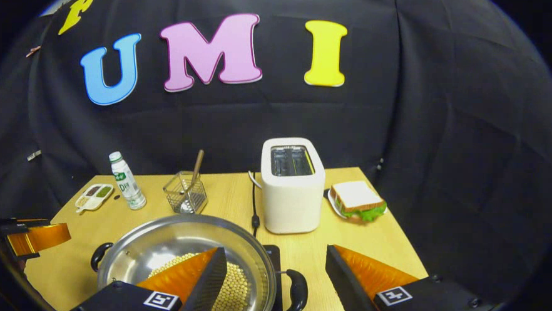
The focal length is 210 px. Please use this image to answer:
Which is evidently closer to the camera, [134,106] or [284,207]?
[284,207]

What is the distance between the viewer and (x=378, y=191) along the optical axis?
93.0cm

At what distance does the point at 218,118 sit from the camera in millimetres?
728

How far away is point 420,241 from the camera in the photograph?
2.213ft

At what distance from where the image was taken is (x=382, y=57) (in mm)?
670

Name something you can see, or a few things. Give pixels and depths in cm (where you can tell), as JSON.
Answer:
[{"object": "sandwich", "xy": [357, 199], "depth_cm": 43.3}, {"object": "white toaster", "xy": [291, 186], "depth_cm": 34.7}, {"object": "steel pot", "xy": [166, 242]}]

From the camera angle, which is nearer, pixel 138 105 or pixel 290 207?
pixel 290 207

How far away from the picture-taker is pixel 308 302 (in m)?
0.248

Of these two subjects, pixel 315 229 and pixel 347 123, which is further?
pixel 347 123

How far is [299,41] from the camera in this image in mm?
626

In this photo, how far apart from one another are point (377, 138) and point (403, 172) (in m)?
0.213

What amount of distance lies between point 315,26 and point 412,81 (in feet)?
1.551

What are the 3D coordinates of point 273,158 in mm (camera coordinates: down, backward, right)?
(7, -440, -5)

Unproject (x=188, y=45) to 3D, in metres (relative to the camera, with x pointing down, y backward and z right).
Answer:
(-0.462, -0.587, -0.320)

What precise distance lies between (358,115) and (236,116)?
1.616 feet

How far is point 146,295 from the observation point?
0.054 m

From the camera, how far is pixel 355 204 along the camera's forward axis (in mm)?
417

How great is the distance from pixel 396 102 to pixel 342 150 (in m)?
0.368
